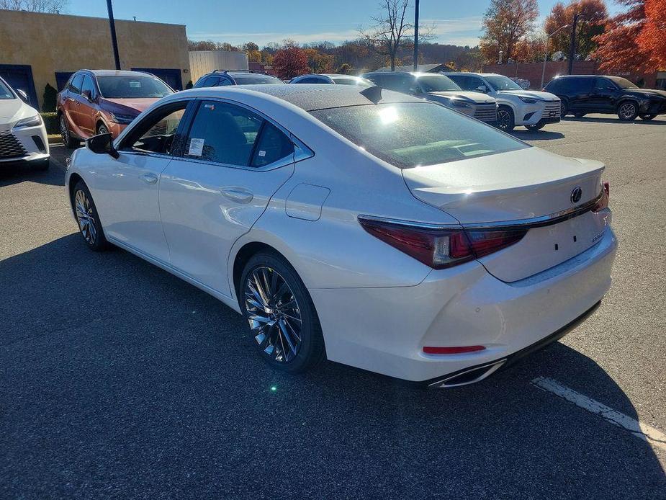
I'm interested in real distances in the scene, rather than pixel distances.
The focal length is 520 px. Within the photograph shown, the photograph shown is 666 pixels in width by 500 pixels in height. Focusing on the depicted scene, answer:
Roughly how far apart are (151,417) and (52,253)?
3.31 m

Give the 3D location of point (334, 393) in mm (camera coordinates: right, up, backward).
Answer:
(8, -808, -2924)

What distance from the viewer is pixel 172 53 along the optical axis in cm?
2939

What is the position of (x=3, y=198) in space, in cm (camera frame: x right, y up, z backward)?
(-494, 77, -776)

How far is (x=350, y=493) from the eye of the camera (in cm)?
221

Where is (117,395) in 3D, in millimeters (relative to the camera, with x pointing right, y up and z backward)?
(-1207, -818, -2900)

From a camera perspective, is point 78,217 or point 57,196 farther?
point 57,196

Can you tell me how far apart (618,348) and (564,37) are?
77.4 metres

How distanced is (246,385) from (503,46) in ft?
260

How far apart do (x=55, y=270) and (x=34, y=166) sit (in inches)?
257

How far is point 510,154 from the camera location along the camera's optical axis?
3.03 m

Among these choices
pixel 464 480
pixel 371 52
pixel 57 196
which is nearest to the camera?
pixel 464 480

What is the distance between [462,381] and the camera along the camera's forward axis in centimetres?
239

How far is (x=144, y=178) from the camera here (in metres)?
4.01

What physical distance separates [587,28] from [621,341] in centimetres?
7612

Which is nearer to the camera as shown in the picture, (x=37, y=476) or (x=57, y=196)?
(x=37, y=476)

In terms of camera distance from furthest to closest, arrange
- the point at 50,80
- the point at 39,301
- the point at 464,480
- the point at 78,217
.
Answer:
the point at 50,80
the point at 78,217
the point at 39,301
the point at 464,480

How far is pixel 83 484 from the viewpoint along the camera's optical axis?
227cm

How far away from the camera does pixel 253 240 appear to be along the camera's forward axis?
9.72 feet

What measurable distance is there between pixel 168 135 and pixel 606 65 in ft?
147

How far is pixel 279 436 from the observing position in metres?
2.57

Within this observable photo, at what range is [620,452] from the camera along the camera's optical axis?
2400mm

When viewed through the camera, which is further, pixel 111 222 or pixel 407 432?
pixel 111 222
